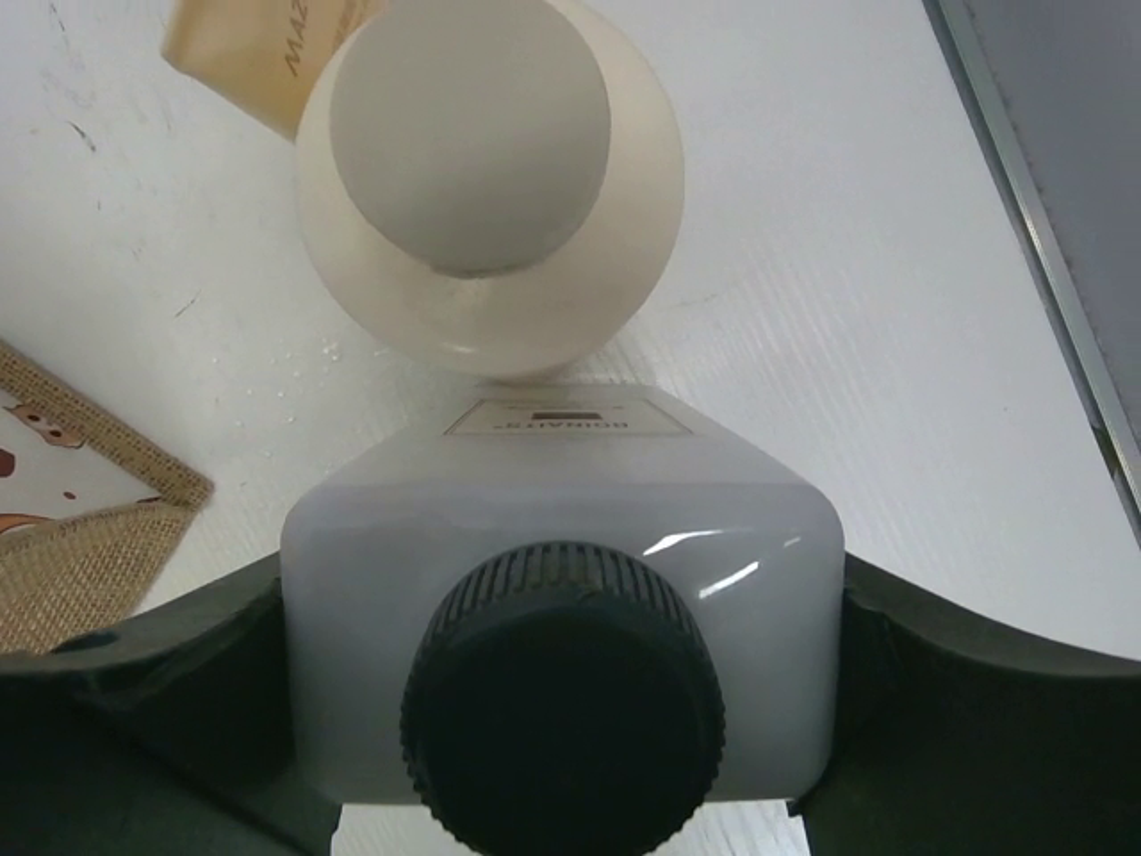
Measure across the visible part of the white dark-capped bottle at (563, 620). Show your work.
Physical size ≈ 7.2 cm
Endpoints: (286, 620), (840, 620)
Size in the image = 840 - 286 = 554 px
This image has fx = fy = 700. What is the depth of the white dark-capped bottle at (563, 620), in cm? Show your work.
Distance from the camera = focal length × physical size / size in the image = 700 × 7.2 / 554 = 9.1 cm
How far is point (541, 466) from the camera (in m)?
0.099
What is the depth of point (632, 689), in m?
0.043
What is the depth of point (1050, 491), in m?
0.255
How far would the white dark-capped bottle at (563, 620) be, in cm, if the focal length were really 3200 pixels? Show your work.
Distance from the camera = focal length × physical size / size in the image = 3200 × 7.2 / 554 = 41.6 cm
